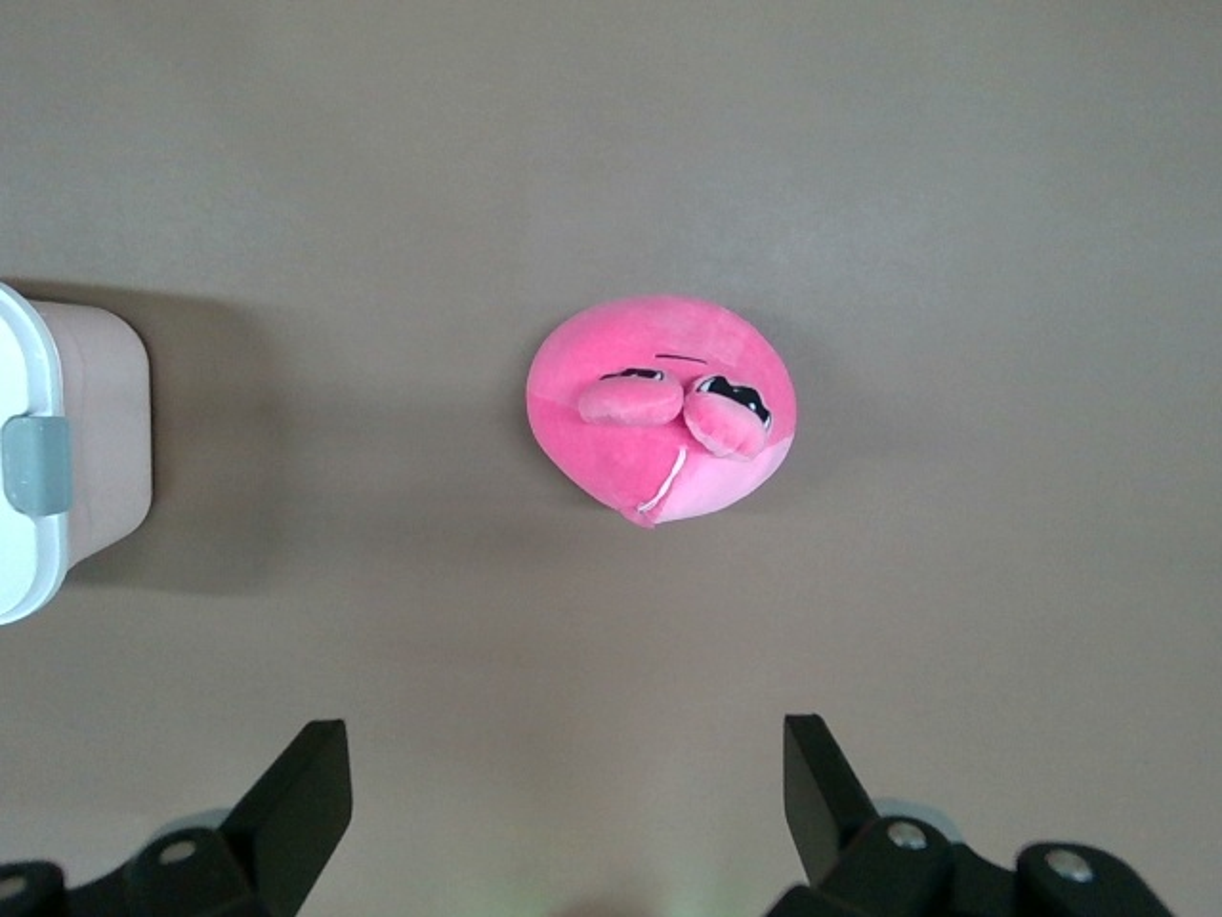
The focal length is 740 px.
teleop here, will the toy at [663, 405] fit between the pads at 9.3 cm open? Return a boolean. False
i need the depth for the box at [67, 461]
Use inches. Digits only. 19.3
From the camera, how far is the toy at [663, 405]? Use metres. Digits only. 0.420
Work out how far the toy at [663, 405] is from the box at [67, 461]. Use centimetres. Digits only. 40.1
